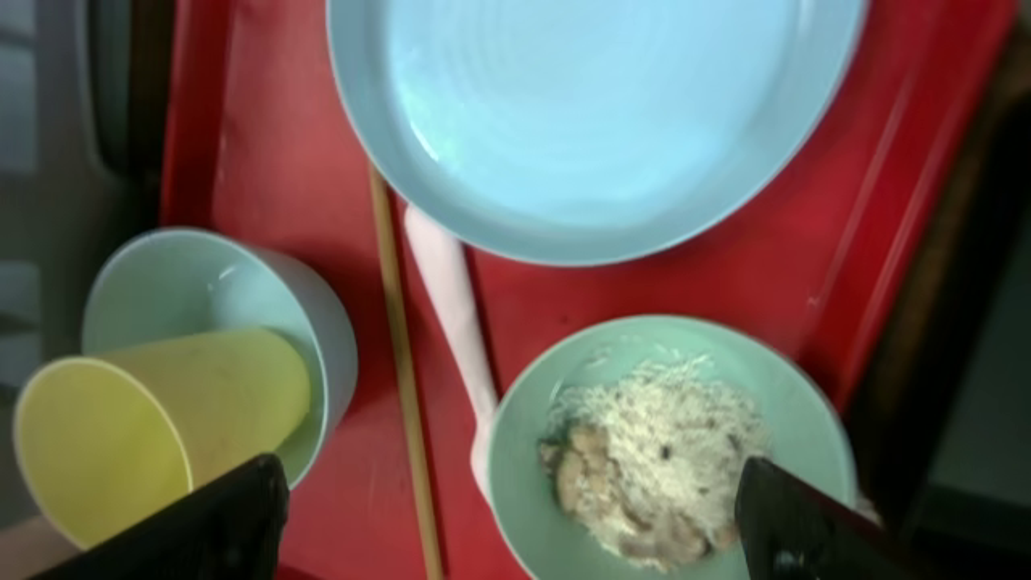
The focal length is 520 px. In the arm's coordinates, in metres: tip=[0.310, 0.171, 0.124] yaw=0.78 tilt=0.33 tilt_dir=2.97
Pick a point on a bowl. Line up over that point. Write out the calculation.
Bowl: pixel (556, 550)
Going straight down, the gripper lands at: (566, 339)
Offset right in the image ≈ -0.002 m
Offset up in the image ≈ -0.087 m
Image right, in the arm's axes = (cos(yaw), sin(yaw)) = (cos(0.78), sin(0.78)) = (0.711, 0.703)
Image up, in the arm's axes = (-sin(yaw), cos(yaw)) = (-0.703, 0.711)
Move = offset right × image right + offset up × image up = -0.002 × (0.711, 0.703) + (-0.087) × (-0.703, 0.711) = (0.060, -0.063) m
Goal = tip + move = (0.310, 0.171) + (0.060, -0.063) = (0.370, 0.108) m
Length of the move = √(0.060² + (-0.063)²) = 0.087 m
Already lined up (within 0.02 m)? 0.087 ≥ 0.02, so no
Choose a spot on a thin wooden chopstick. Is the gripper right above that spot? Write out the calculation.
Thin wooden chopstick: pixel (380, 198)
Going straight down, the gripper lands at: (566, 339)
Offset right in the image ≈ -0.082 m
Offset up in the image ≈ 0.052 m
Image right, in the arm's axes = (cos(yaw), sin(yaw)) = (cos(0.78), sin(0.78)) = (0.711, 0.703)
Image up, in the arm's axes = (-sin(yaw), cos(yaw)) = (-0.703, 0.711)
Move = offset right × image right + offset up × image up = -0.082 × (0.711, 0.703) + 0.052 × (-0.703, 0.711) = (-0.095, -0.021) m
Goal = tip + move = (0.310, 0.171) + (-0.095, -0.021) = (0.215, 0.150) m
Length of the move = √((-0.095)² + (-0.021)²) = 0.097 m
Lined up (within 0.02 m)? 0.097 ≥ 0.02, so no
